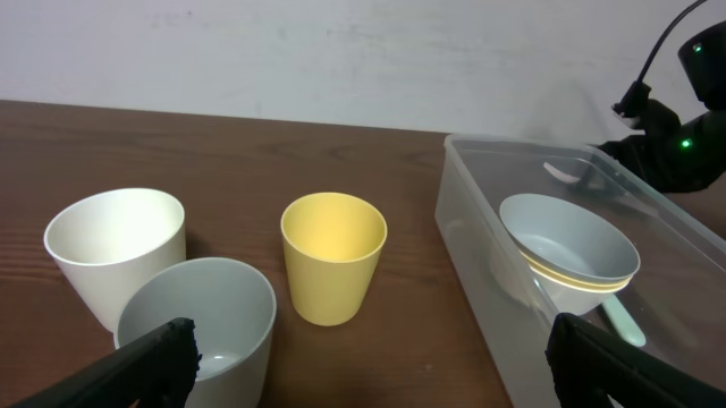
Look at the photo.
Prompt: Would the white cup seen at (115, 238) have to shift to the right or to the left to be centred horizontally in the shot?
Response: right

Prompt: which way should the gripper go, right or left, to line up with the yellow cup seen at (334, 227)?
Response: left

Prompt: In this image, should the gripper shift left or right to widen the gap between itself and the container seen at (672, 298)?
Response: left

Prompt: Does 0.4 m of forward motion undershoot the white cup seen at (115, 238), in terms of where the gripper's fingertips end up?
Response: no

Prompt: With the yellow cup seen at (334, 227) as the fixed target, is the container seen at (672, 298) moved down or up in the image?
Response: up

